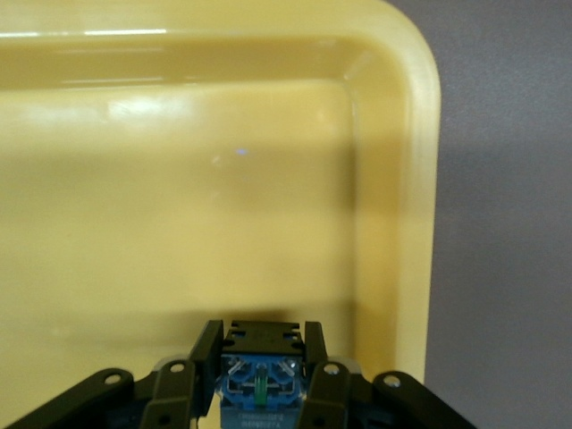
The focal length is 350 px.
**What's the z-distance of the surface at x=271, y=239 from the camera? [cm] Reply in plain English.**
Measured from the camera, the surface at x=271, y=239 is 16.3cm away.

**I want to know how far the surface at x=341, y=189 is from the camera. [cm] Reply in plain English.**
Measured from the camera, the surface at x=341, y=189 is 16.0cm away.

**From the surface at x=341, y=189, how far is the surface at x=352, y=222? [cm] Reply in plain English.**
The Euclidean distance from the surface at x=341, y=189 to the surface at x=352, y=222 measures 1.7cm.

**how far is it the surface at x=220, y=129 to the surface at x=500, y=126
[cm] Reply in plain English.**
The surface at x=220, y=129 and the surface at x=500, y=126 sit about 12.8cm from each other.

